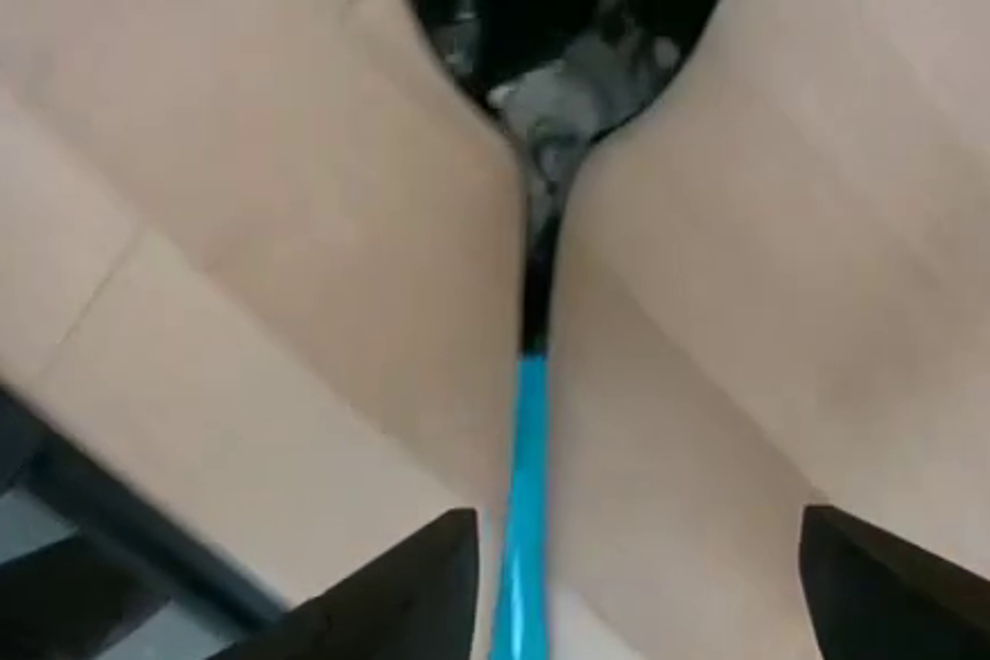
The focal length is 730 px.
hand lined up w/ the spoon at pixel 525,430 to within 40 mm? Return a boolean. True
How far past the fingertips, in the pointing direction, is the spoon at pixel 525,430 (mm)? 9 mm
